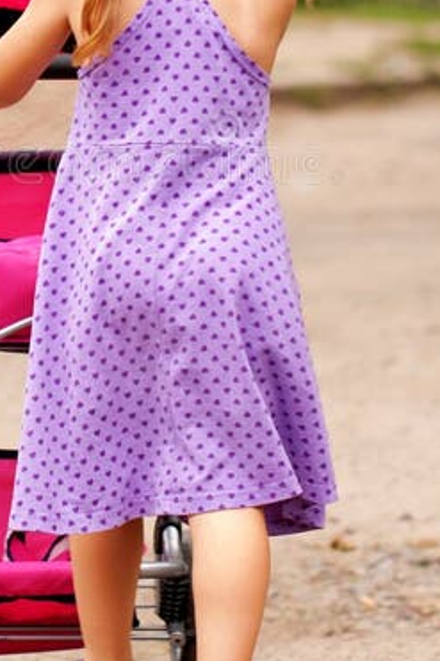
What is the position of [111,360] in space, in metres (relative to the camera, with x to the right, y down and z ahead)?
(-0.16, 0.04, 7.11)

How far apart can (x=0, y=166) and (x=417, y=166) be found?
49.2 feet

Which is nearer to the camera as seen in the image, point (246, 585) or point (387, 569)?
point (246, 585)

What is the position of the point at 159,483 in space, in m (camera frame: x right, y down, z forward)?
(-0.09, 0.22, 7.08)

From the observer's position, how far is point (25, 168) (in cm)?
825

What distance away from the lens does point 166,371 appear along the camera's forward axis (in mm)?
7070

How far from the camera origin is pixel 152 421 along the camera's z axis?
7139 mm

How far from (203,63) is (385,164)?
53.1 feet

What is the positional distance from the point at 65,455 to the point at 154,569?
64 cm

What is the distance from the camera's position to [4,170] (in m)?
8.26

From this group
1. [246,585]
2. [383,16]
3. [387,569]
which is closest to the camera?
[246,585]

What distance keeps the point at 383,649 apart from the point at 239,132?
85.9 inches

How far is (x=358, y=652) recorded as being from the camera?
9.13 metres

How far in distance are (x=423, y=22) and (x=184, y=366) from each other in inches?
1095

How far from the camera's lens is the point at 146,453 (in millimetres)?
7155

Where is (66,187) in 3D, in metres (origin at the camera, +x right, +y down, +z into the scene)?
(-0.23, -0.21, 7.30)

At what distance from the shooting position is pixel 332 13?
35.1 m

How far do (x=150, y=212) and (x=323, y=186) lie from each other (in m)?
14.7

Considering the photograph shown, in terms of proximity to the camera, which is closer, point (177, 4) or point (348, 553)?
point (177, 4)

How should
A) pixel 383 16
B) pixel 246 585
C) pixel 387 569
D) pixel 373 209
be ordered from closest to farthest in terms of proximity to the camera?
pixel 246 585
pixel 387 569
pixel 373 209
pixel 383 16

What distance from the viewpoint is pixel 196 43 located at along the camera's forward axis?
7.16 meters

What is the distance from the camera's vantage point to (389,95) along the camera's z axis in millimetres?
29479

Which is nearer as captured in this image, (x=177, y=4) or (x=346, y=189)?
(x=177, y=4)
